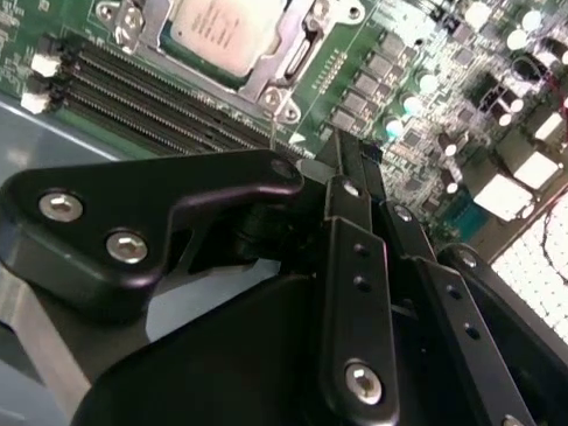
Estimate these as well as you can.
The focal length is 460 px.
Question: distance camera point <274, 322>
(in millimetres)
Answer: 78 mm

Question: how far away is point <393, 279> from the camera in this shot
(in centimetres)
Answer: 11 cm

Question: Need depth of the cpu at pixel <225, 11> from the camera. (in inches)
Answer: 8 in

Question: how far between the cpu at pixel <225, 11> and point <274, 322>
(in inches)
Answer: 6 in

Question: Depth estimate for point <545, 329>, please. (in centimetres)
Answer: 10 cm

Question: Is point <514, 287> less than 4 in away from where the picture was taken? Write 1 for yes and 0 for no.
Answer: 0

